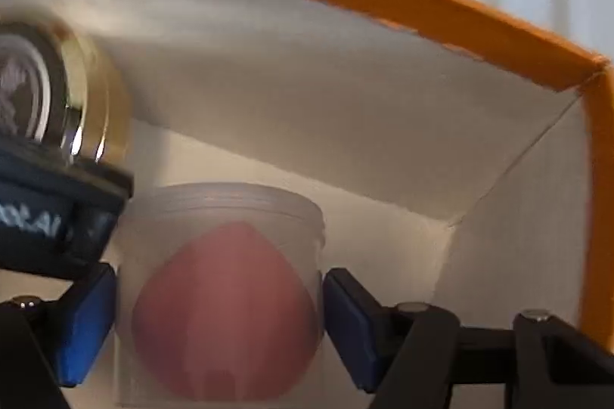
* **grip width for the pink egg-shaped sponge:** 4 cm
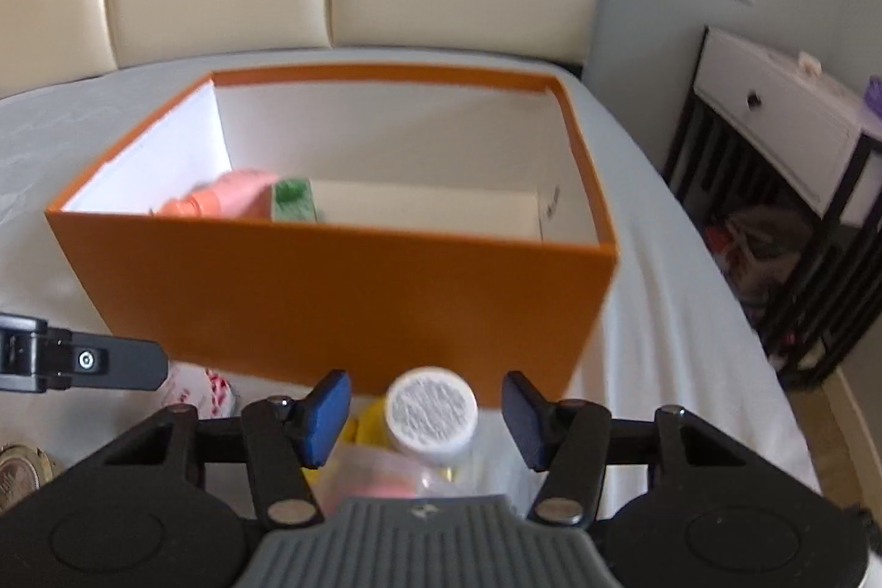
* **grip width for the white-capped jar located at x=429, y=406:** 4 cm
